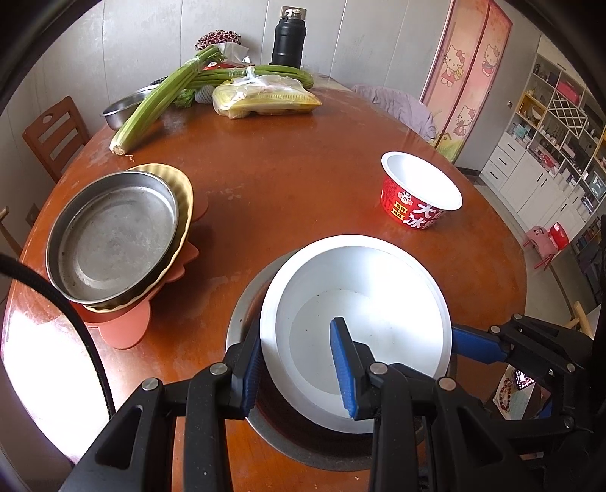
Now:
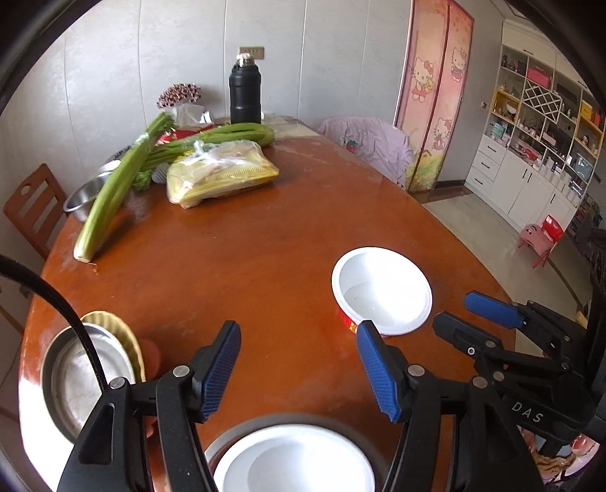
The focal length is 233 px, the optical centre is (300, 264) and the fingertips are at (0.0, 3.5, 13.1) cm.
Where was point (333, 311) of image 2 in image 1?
[373, 203]
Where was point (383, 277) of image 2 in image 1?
[420, 178]
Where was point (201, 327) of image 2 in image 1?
[249, 194]
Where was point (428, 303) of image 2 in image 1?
[460, 201]
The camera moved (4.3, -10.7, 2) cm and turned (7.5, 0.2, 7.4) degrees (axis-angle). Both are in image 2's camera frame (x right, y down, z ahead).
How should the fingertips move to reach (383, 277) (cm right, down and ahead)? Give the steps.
In image 1: (420, 178)
Lens distortion: too large to triangulate
Depth by eye ≈ 27.0 cm
Right of the camera ≈ 10.1 cm
Down from the camera ≈ 1.6 cm
Offset = (right, down, depth) - fingertips = (10.1, 1.6, 27.0) - (0.0, 3.5, 13.1) = (10.1, -1.9, 13.9) cm
Would closing now pinch that exact spot? no
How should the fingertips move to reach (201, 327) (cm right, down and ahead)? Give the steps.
In image 1: (249, 194)
Lens distortion: too large to triangulate
Depth by eye ≈ 23.8 cm
Right of the camera ≈ -11.1 cm
Down from the camera ≈ 7.0 cm
Offset = (right, down, depth) - fingertips = (-11.1, 7.0, 23.8) - (0.0, 3.5, 13.1) = (-11.1, 3.5, 10.7) cm
Would closing now pinch that exact spot? no
